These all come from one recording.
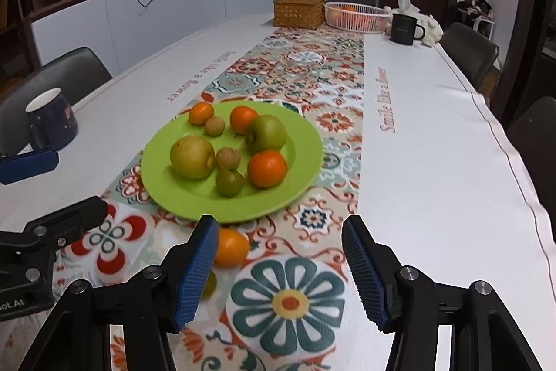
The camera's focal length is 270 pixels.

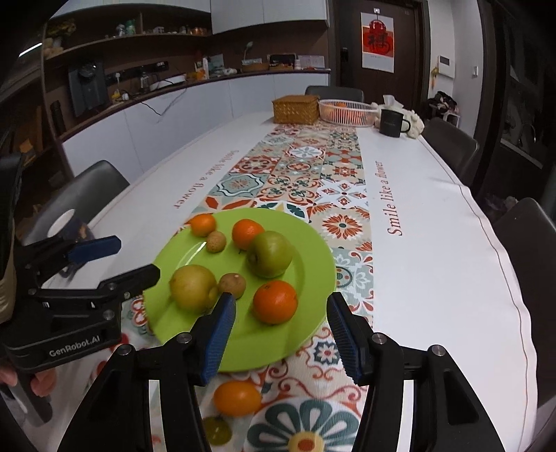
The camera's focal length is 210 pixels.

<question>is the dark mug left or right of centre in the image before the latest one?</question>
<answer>left</answer>
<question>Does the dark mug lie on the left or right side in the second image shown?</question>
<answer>right</answer>
